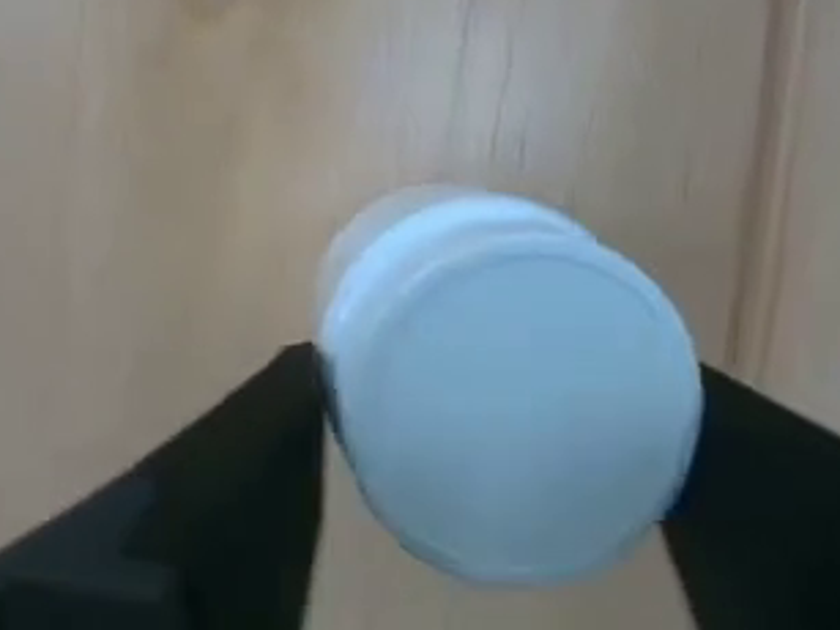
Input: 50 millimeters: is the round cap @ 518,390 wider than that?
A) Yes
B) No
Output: B)
